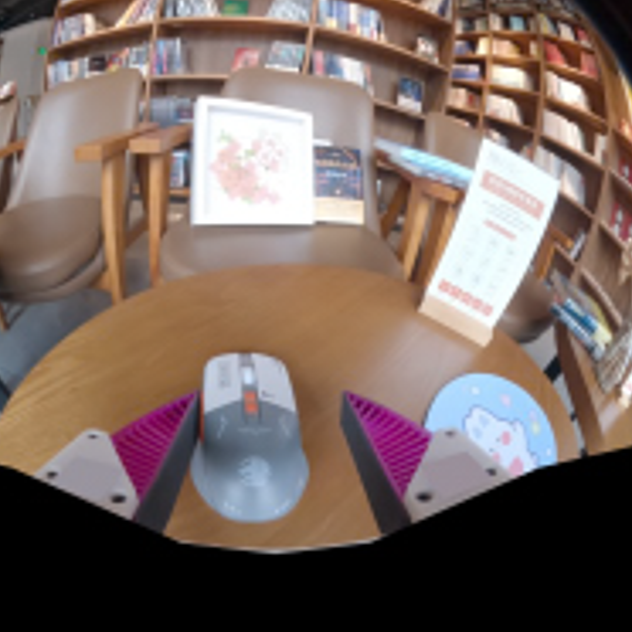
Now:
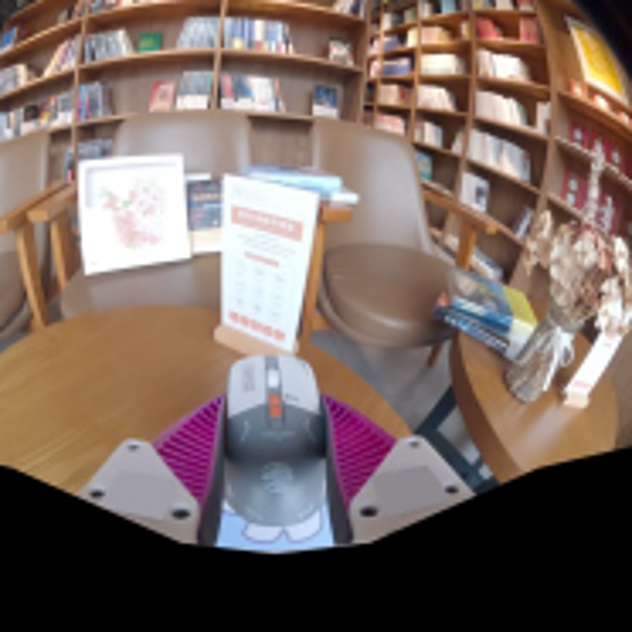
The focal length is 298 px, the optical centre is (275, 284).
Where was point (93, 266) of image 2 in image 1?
[205, 216]
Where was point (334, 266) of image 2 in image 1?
hidden
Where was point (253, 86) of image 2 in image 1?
[344, 66]
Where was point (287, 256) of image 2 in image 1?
[523, 230]
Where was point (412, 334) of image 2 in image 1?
[516, 329]
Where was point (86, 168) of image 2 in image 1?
[207, 105]
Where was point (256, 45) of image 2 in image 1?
[350, 28]
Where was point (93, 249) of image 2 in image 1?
[206, 197]
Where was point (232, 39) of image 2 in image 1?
[325, 17]
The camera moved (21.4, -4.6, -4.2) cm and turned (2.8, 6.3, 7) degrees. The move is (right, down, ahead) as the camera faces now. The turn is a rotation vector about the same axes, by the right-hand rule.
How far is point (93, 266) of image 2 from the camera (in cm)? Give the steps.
In image 1: (205, 216)
Lens distortion: too large to triangulate
Estimated depth ≈ 63.1 cm
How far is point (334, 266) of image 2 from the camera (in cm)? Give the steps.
In image 1: hidden, so can't triangulate
Estimated depth ≈ 80.6 cm
